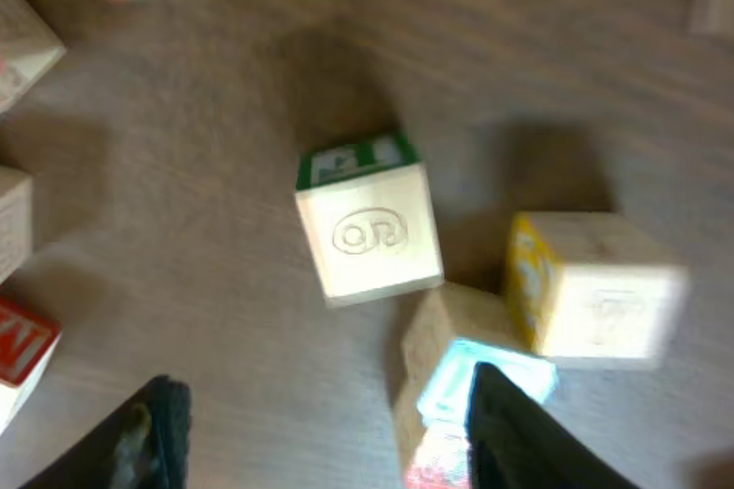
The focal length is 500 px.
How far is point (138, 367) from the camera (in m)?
0.18
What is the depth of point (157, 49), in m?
0.13
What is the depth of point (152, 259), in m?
0.16
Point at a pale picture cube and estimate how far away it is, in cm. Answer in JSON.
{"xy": [362, 186], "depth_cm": 11.5}
